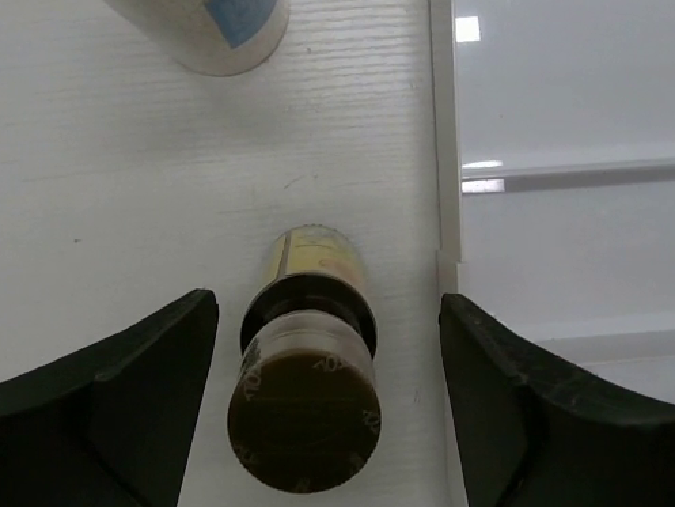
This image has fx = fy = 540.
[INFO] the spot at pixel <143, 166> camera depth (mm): 235
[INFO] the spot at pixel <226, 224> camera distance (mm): 240
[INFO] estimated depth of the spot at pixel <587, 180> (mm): 237
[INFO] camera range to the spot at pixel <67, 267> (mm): 241
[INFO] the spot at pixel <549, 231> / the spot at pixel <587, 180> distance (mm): 28
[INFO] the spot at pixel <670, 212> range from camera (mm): 240
